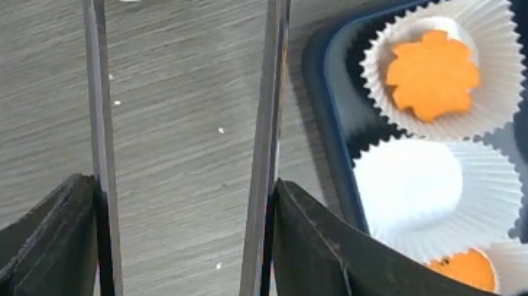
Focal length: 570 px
If you push the smooth orange cookie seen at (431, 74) sideways from its right side, as seen from the camera, does it move toward the gripper or away from the gripper?
[A] away from the gripper
[B] toward the gripper
=> B
If the gripper closed right now aiming at the smooth orange cookie, on which side of the smooth orange cookie, from the camera's view, would the gripper close, left or right?
[A] right
[B] left
=> B
